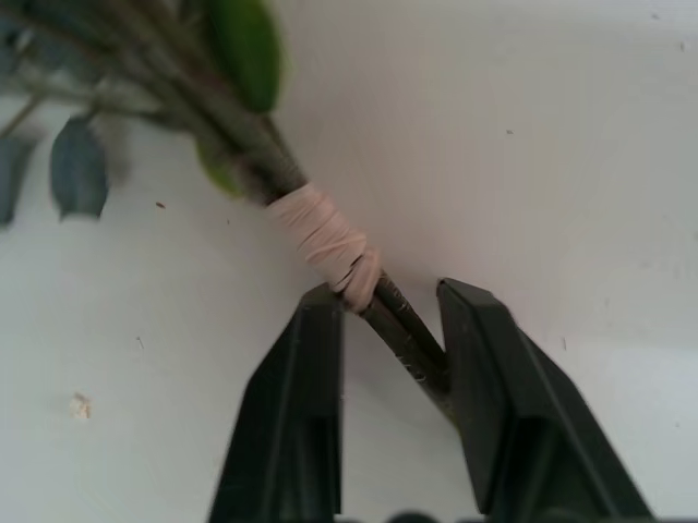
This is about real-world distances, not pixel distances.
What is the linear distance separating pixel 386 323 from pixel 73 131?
0.082 meters

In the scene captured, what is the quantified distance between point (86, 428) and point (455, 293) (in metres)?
0.108

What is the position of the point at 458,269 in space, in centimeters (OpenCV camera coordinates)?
(2.7, 0.1, 10.7)

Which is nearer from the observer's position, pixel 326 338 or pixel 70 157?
pixel 326 338

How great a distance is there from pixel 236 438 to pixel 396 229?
0.203ft

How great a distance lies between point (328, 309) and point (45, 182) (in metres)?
0.085

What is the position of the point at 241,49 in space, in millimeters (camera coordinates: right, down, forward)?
(-22, -43, 85)

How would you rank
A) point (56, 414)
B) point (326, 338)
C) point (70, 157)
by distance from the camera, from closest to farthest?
point (326, 338), point (70, 157), point (56, 414)

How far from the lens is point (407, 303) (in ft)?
0.303

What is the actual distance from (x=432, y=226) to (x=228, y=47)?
0.060 meters

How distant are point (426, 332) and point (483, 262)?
0.026 meters

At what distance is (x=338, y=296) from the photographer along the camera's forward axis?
87 mm

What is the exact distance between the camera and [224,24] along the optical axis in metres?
0.084

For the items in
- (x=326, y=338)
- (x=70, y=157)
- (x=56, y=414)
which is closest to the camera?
(x=326, y=338)

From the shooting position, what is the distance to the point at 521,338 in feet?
0.240

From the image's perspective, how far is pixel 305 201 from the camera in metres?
0.087

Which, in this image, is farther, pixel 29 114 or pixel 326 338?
pixel 29 114

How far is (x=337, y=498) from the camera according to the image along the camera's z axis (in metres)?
0.069

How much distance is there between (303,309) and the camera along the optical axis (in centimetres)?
7.7

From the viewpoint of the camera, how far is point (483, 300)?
0.083 meters

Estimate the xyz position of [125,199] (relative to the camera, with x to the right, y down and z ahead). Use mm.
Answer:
(-54, -16, 102)

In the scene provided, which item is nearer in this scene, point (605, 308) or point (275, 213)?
point (275, 213)

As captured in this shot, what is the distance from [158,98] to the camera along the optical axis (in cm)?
8.5
